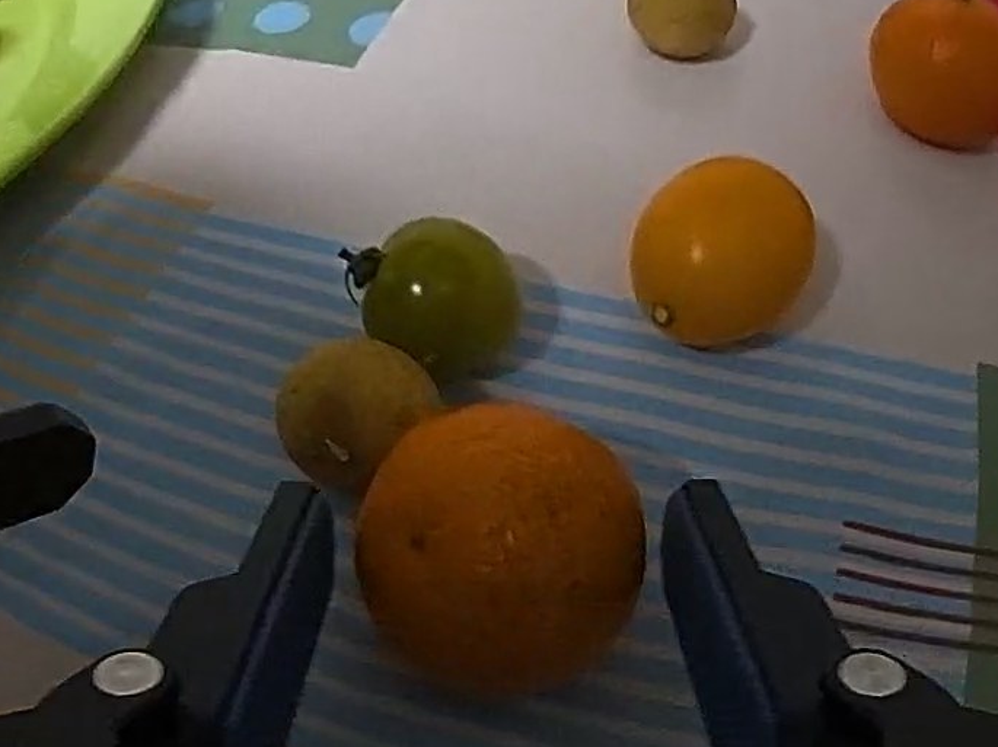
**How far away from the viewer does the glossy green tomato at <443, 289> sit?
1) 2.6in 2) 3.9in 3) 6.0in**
3) 6.0in

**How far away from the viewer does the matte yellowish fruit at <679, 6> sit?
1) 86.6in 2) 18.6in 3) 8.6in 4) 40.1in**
3) 8.6in

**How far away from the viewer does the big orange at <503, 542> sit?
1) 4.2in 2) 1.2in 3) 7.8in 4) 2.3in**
1) 4.2in

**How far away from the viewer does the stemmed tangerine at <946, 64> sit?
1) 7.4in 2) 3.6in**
1) 7.4in

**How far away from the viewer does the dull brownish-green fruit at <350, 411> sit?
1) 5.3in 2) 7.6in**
1) 5.3in

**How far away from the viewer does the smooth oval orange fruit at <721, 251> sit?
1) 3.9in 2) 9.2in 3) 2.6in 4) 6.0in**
4) 6.0in

